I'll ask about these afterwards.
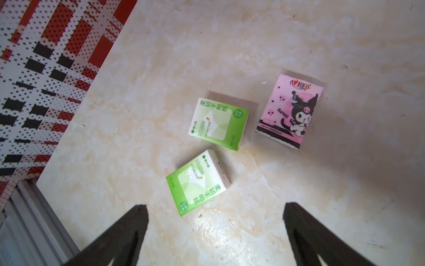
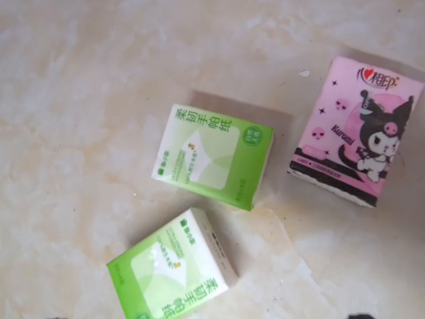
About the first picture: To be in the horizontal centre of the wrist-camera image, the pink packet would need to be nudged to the left.
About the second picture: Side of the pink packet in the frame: right.
